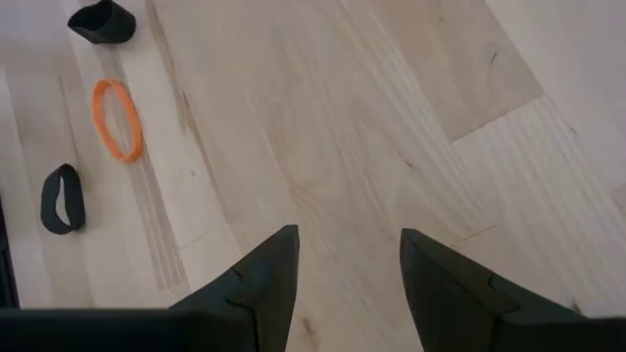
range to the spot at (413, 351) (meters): 0.17
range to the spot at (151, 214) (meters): 0.25
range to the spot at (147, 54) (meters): 0.27
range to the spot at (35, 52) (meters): 0.33
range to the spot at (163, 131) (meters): 0.25
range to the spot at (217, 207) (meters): 0.22
